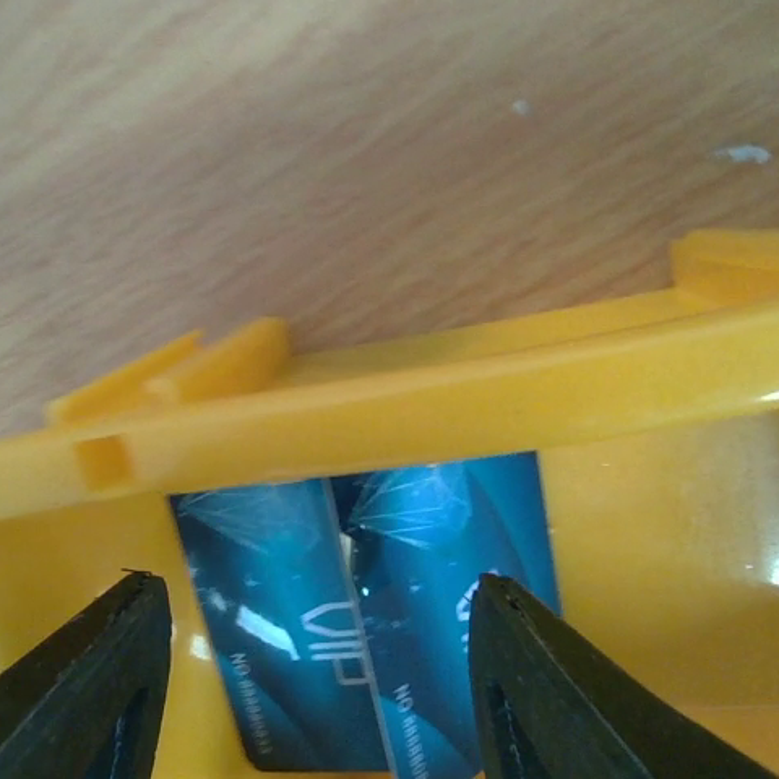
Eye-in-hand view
Tool tip moves 6 cm along its heading. Still short of the blue credit card at (260, 542) afterwards?
A. No B. Yes
A.
Is the arm lined up on the blue credit card at (260, 542), give or take 4 cm?
A. Yes B. No
A.
In which direction and by how much should the end effector translate sideways to align with the yellow divided bin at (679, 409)?
A. left: 3.5 cm B. right: 3.5 cm
B.
What is the up/down distance the TCP must travel in the tool frame to align with the yellow divided bin?
A. up: 4.3 cm B. down: 4.3 cm
A.
For this image, determine the depth of the yellow divided bin.
A. 2.2 cm B. 3.7 cm C. 1.4 cm D. 6.1 cm
D.
